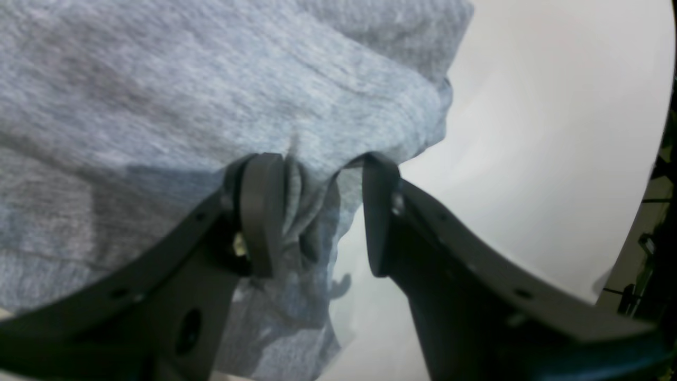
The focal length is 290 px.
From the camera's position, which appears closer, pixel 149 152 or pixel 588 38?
pixel 149 152

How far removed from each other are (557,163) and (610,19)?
12.5 centimetres

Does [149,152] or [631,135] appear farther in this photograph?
[631,135]

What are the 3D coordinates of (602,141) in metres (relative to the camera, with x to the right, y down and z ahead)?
(0.252, -0.048, 0.274)

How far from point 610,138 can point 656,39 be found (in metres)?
0.097

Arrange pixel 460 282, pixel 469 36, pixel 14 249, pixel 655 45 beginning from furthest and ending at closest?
pixel 655 45 → pixel 469 36 → pixel 14 249 → pixel 460 282

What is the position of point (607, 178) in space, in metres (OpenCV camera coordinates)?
(0.271, -0.012, 0.289)

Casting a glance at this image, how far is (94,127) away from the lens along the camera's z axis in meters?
0.116

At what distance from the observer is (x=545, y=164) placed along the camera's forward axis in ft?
0.837

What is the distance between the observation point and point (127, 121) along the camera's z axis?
0.390ft

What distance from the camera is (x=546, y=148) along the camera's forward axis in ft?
0.824

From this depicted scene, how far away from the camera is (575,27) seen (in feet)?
0.750

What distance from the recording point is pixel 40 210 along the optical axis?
0.119 m

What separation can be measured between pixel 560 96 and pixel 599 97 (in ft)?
0.172

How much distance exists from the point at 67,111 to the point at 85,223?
0.151 feet

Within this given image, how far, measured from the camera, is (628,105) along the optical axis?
0.273m

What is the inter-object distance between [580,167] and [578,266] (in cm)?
11.3

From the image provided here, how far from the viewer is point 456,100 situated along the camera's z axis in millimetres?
202

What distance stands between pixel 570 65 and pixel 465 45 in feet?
0.384

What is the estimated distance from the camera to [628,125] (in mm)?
280

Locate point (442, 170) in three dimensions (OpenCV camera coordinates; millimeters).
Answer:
(76, -15, 212)

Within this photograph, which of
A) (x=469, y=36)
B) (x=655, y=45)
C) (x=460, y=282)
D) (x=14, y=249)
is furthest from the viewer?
(x=655, y=45)

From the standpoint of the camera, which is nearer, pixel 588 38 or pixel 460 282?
pixel 460 282
